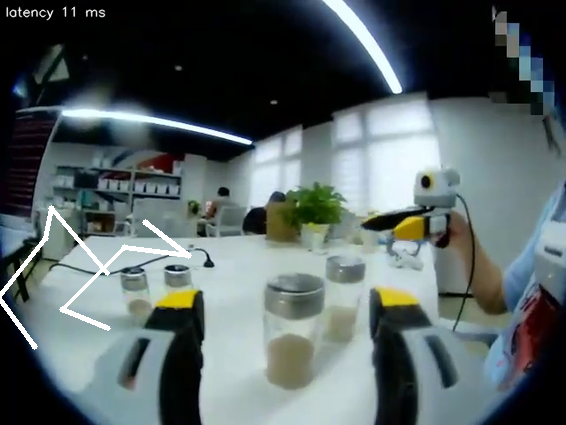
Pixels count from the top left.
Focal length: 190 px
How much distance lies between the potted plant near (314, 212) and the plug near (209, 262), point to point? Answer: 26 in.
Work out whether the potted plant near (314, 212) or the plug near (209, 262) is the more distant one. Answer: The potted plant.
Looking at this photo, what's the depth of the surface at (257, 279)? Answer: 19 in.
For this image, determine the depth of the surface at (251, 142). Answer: 164 in.
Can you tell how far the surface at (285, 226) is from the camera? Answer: 46 in.
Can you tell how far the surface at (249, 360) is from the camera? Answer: 7 in.
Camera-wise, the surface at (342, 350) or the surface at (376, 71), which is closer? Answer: The surface at (342, 350).
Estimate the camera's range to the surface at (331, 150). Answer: 115 in.
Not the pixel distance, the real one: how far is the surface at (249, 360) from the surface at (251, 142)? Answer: 176 in.
